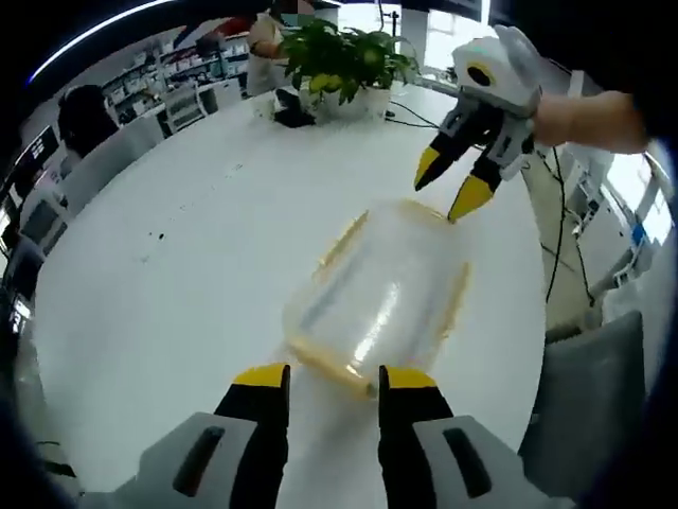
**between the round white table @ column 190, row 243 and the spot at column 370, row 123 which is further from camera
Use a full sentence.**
Between the round white table @ column 190, row 243 and the spot at column 370, row 123, the one lying at greater depth is the spot at column 370, row 123.

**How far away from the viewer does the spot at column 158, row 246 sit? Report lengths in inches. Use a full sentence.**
Along the camera's viewing axis, the spot at column 158, row 246 is 11 in out.

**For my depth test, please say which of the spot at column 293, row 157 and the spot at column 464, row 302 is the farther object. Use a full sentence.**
Of the spot at column 293, row 157 and the spot at column 464, row 302, the camera is farther from the spot at column 293, row 157.

